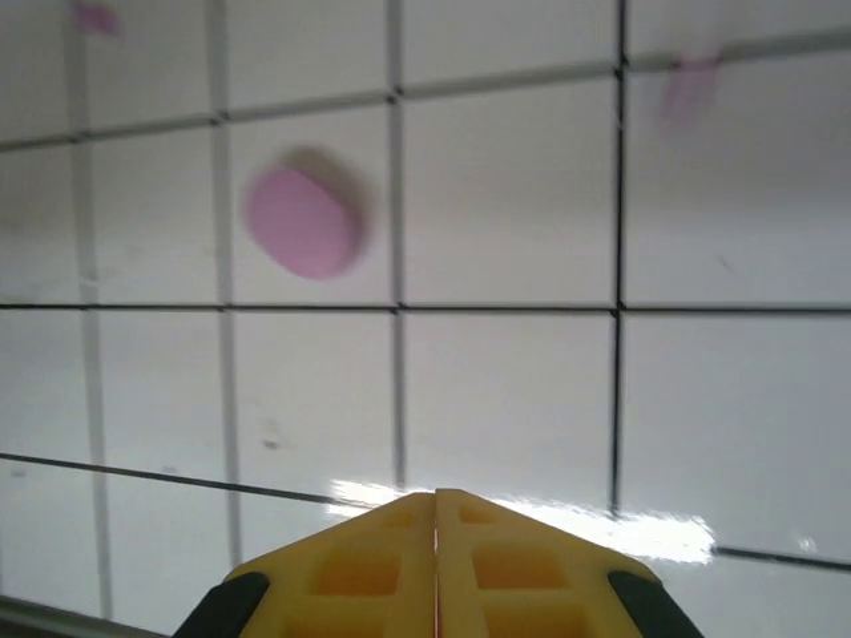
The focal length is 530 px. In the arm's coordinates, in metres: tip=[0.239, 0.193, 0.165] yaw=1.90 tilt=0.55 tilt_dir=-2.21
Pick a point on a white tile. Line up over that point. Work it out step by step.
White tile: at (509, 209)
Spot straight below the gripper: (543, 393)
Offset right in the picture ≈ -0.013 m
Offset up in the picture ≈ 0.083 m
Picture right, in the arm's axes = (cos(yaw), sin(yaw)) = (cos(1.90), sin(1.90)) = (-0.323, 0.946)
Picture up, in the arm's axes = (-sin(yaw), cos(yaw)) = (-0.946, -0.323)
Move = offset right × picture right + offset up × picture up = -0.013 × (-0.323, 0.946) + 0.083 × (-0.946, -0.323) = (-0.074, -0.039) m
Goal = tip + move = (0.239, 0.193) + (-0.074, -0.039) = (0.165, 0.154) m
Length of the move = √((-0.074)² + (-0.039)²) = 0.084 m
Lined up already (within 0.02 m)? 0.084 ≥ 0.02, so no
